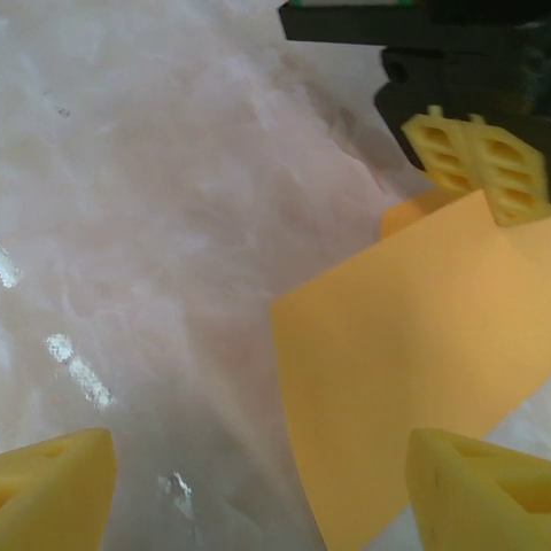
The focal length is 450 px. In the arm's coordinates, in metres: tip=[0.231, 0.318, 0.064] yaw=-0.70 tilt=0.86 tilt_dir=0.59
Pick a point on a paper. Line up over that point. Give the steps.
Paper: at (441, 326)
Where the gripper would land: (207, 451)
Gap right in the picture ≈ 0.060 m
Gap up in the picture ≈ 0.034 m
Picture right, in the arm's axes = (cos(yaw), sin(yaw)) = (cos(-0.70), sin(-0.70)) = (0.765, -0.644)
Picture up, in the arm's axes = (-sin(yaw), cos(yaw)) = (0.644, 0.765)
Move = gap right × picture right + gap up × picture up = 0.060 × (0.765, -0.644) + 0.034 × (0.644, 0.765) = (0.068, -0.013) m
Target = tip + move = (0.231, 0.318) + (0.068, -0.013) = (0.299, 0.305) m
Distance to move = √(0.068² + (-0.013)²) = 0.069 m
Lined up to begin with (within 0.02 m)? 0.069 ≥ 0.02, so no
